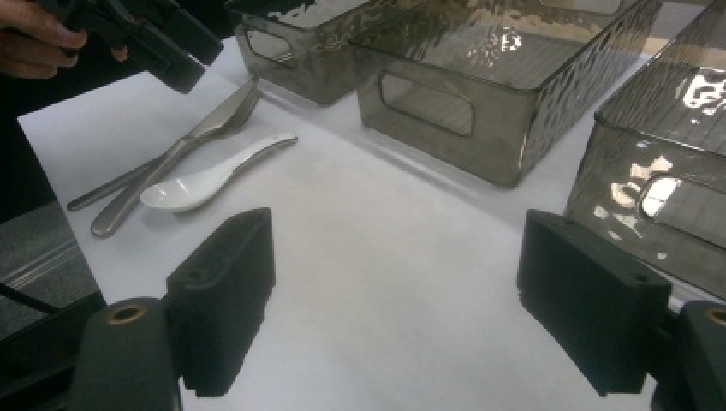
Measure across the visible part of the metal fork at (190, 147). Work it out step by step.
Actual span ~ 20.4 cm
Edge pixels: (92, 231), (258, 91)
Span in the image = sqrt((258 - 92)**2 + (231 - 91)**2) = 217 px
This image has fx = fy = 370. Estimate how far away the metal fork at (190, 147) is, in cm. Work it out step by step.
Distance = focal length * actual span / span in the image = 370 * 20.4 / 217 = 34.8 cm
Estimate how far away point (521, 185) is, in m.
0.263
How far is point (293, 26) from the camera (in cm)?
32.7
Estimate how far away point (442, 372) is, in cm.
18.0
